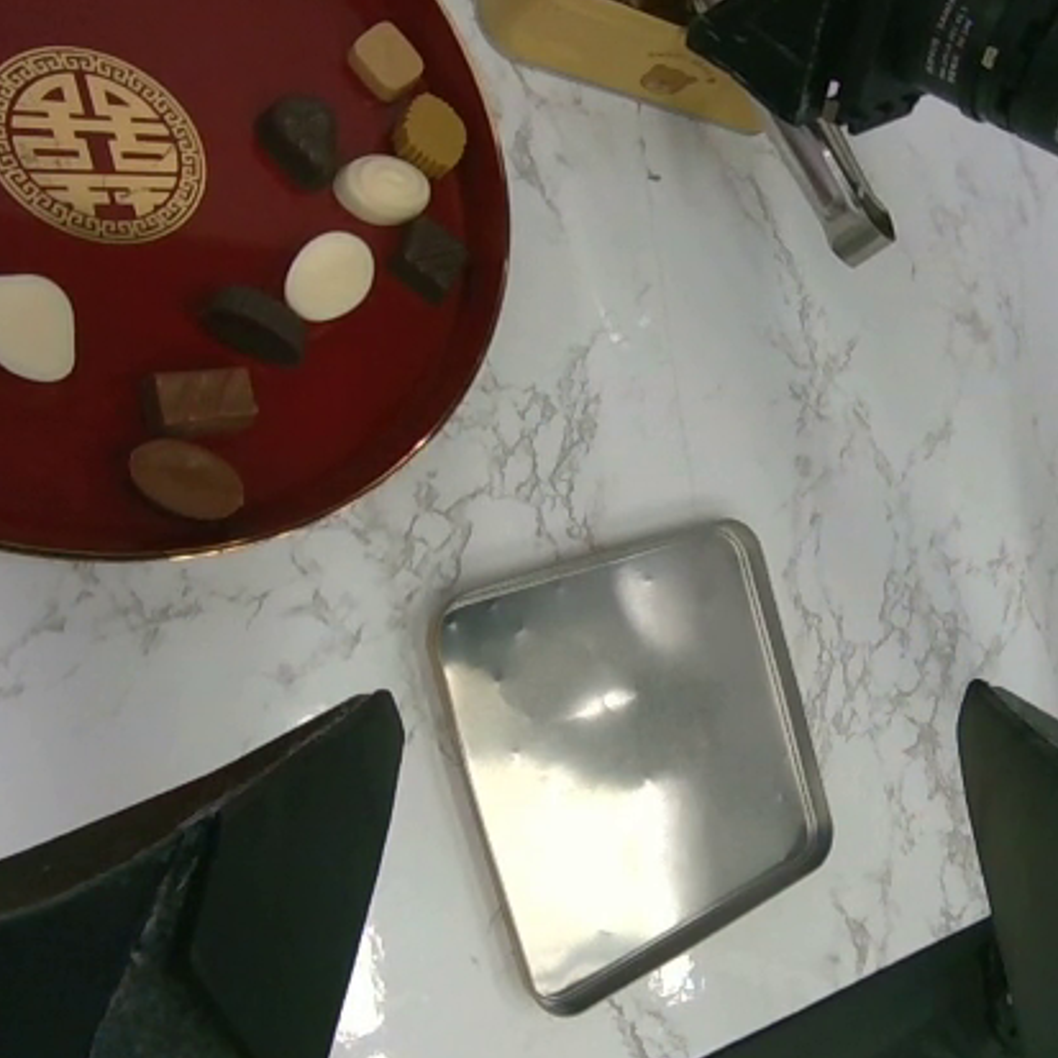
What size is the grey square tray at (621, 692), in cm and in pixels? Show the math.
True size ≈ 18.7 cm
Opposite edges: (583, 562), (693, 944)
Size in the image = √((693 - 583)² + (944 - 562)²) = 398 px
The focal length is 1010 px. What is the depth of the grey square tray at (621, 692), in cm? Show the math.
Distance from the camera = focal length · true size / size in the image = 1010 · 18.7 / 398 = 47.5 cm
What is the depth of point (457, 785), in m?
0.412
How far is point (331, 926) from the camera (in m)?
0.122
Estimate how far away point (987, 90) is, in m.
0.369
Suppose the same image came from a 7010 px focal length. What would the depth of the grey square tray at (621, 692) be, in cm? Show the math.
Distance from the camera = focal length · true size / size in the image = 7010 · 18.7 / 398 = 329.4 cm
